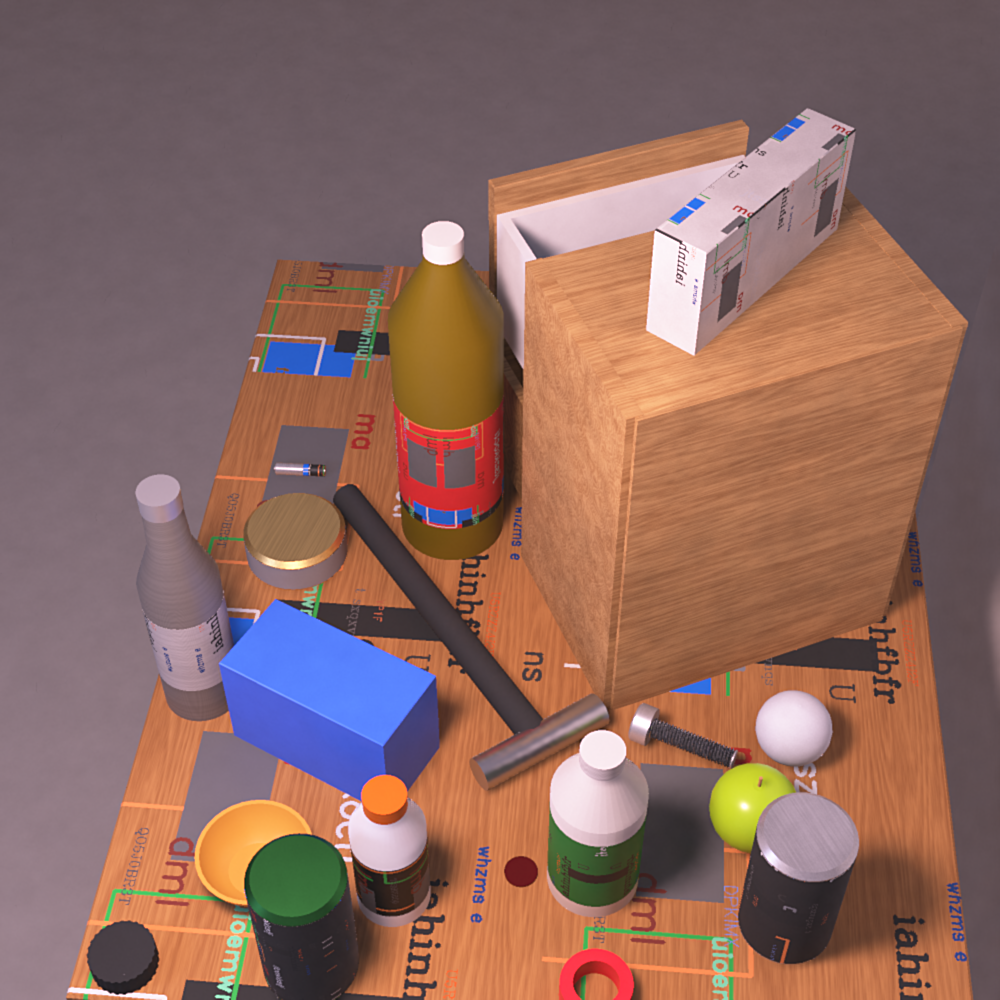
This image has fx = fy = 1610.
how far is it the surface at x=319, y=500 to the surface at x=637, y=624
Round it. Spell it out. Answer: One foot
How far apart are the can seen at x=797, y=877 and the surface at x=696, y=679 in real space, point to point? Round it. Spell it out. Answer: One foot
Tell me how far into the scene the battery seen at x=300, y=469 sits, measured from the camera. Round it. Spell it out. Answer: Five feet
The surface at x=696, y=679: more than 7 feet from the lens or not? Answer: No
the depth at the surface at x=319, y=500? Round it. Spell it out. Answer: Four feet
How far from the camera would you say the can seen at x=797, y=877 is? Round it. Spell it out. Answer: Three feet
